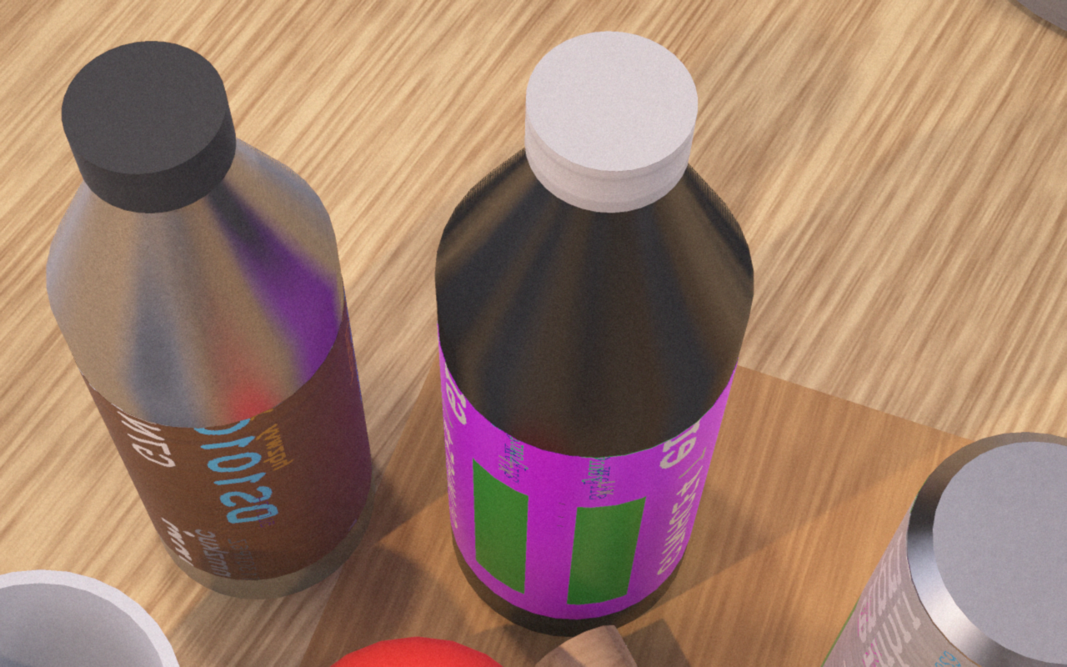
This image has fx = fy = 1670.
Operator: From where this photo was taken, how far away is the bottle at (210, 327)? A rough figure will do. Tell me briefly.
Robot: 0.33m.
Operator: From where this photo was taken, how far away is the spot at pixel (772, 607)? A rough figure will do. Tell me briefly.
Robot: 0.45m.
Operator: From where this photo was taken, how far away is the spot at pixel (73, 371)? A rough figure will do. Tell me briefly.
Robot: 0.48m.
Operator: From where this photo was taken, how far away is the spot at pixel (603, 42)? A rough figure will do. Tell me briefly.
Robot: 0.30m.
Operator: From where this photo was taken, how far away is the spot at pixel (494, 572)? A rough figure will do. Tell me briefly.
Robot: 0.42m.
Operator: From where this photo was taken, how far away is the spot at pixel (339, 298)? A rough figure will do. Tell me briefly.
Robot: 0.36m.
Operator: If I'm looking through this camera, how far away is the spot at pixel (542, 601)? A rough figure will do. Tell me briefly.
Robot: The camera is 0.42m from the spot at pixel (542, 601).
